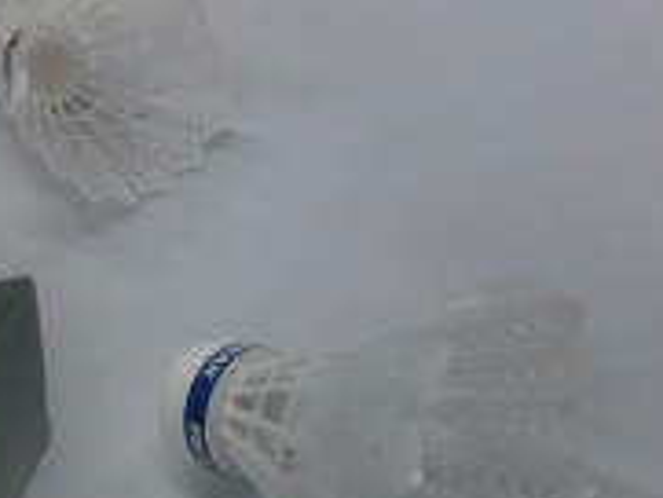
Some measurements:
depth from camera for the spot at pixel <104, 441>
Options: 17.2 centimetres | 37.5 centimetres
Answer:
17.2 centimetres
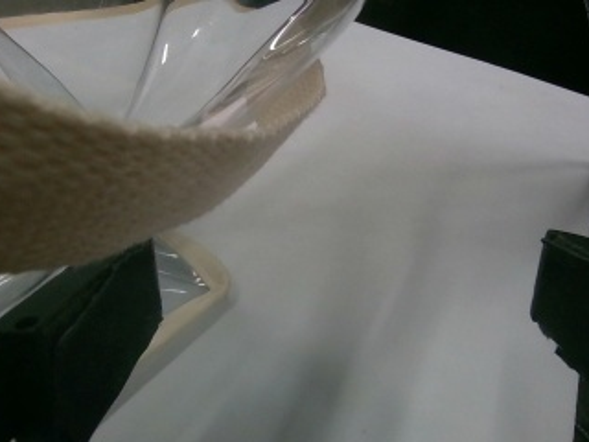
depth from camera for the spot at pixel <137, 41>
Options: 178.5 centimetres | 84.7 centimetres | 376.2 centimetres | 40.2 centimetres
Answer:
40.2 centimetres
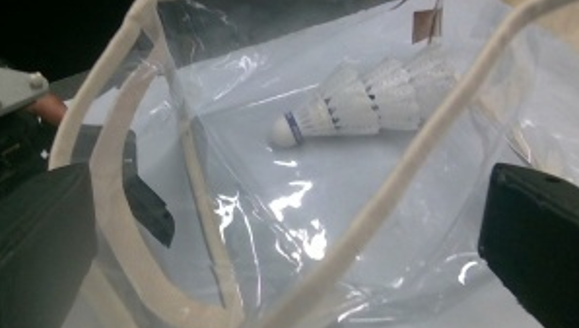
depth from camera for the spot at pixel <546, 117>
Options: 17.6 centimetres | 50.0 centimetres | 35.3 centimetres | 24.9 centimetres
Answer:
35.3 centimetres
